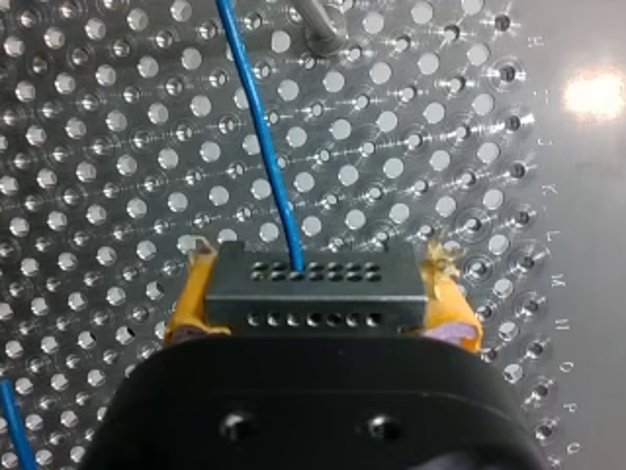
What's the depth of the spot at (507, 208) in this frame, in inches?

Relative to the camera, the spot at (507, 208) sits at a depth of 10.0 inches.

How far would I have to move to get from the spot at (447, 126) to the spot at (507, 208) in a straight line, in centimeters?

The Euclidean distance from the spot at (447, 126) to the spot at (507, 208) measures 4.4 centimeters.

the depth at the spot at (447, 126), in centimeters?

The range from the camera to the spot at (447, 126) is 25.0 centimeters.

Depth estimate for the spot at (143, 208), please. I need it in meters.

The z-distance from the camera to the spot at (143, 208) is 0.276 meters.

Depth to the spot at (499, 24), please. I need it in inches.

The spot at (499, 24) appears at a camera distance of 9.5 inches.

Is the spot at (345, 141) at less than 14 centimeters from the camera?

no

